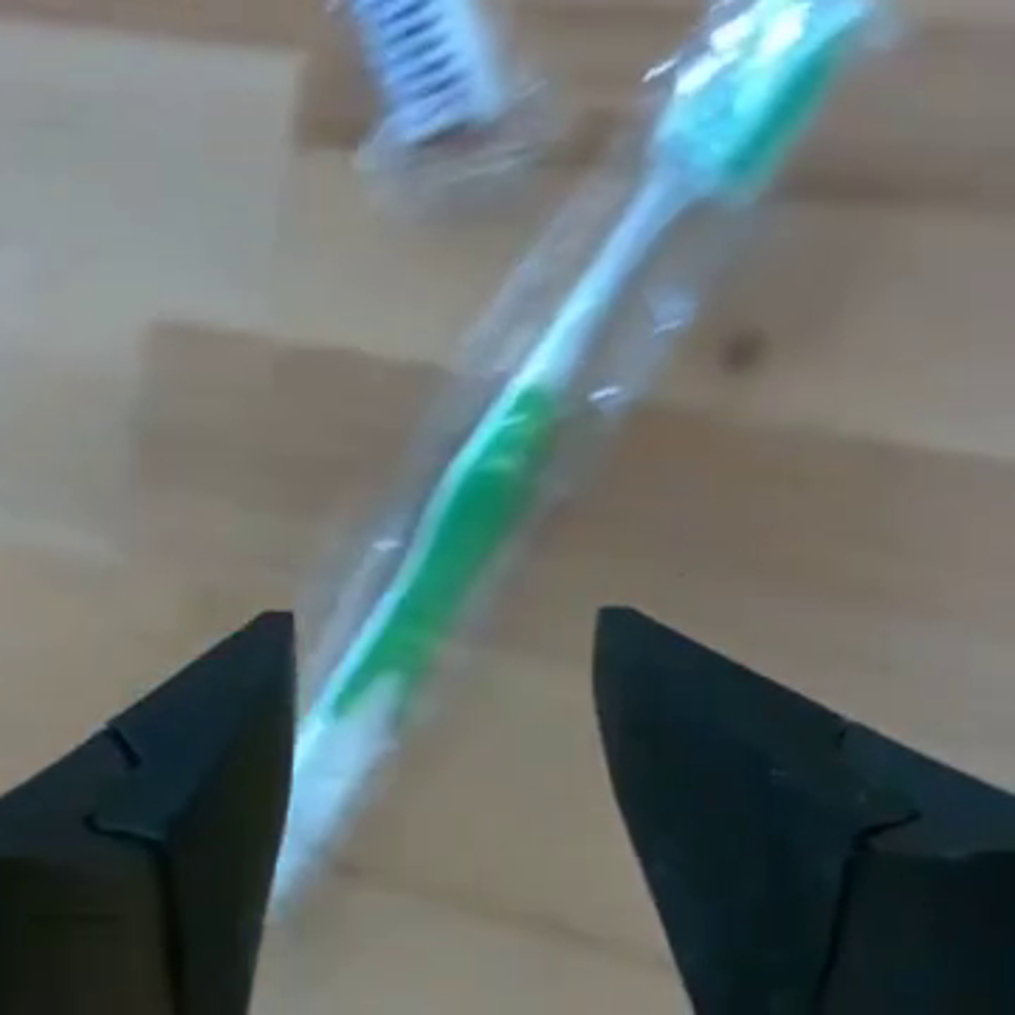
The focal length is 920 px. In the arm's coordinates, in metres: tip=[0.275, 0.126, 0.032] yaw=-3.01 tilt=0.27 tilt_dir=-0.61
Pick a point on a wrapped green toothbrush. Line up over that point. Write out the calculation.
Wrapped green toothbrush: at (466, 537)
Spot straight below the gripper: (494, 570)
Offset right in the picture ≈ -0.004 m
Offset up in the picture ≈ 0.006 m
Picture right, in the arm's axes = (cos(yaw), sin(yaw)) = (cos(-3.01), sin(-3.01)) = (-0.991, -0.131)
Picture up, in the arm's axes = (-sin(yaw), cos(yaw)) = (0.131, -0.991)
Move = offset right × picture right + offset up × picture up = -0.004 × (-0.991, -0.131) + 0.006 × (0.131, -0.991) = (0.005, -0.005) m
Target = tip + move = (0.275, 0.126) + (0.005, -0.005) = (0.280, 0.121) m
Length of the move = √(0.005² + (-0.005)²) = 0.007 m
Lined up already (within 0.02 m)? 0.007 < 0.02, so yes
